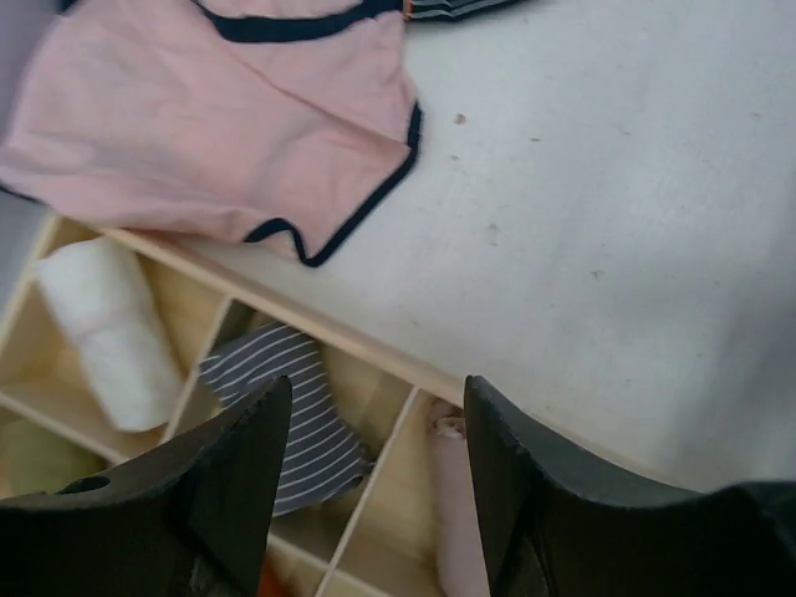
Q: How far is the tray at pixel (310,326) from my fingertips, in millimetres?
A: 115 mm from the fingertips.
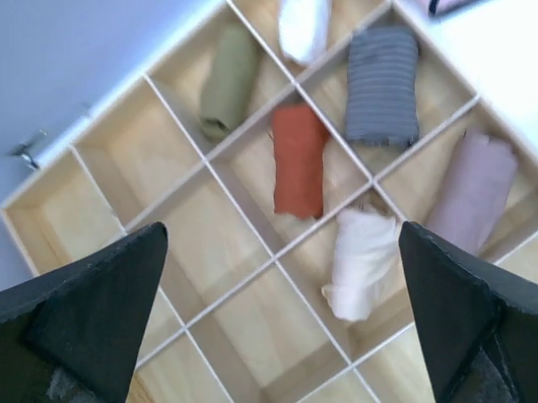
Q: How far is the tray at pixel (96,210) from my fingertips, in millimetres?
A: 371 mm from the fingertips.
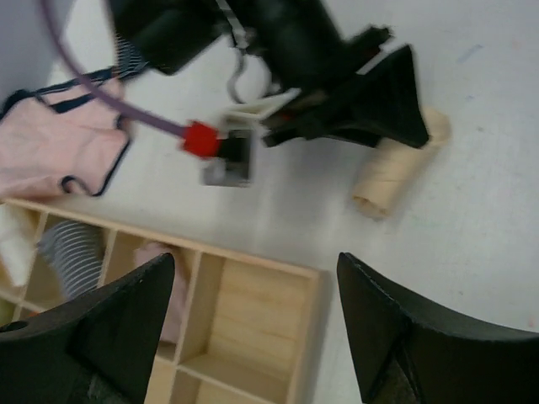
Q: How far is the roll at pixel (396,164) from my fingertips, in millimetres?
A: 168 mm from the fingertips.
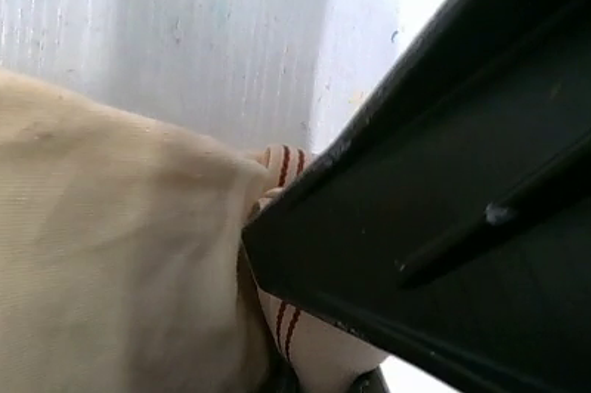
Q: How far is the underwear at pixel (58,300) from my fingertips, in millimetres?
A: 68 mm from the fingertips.
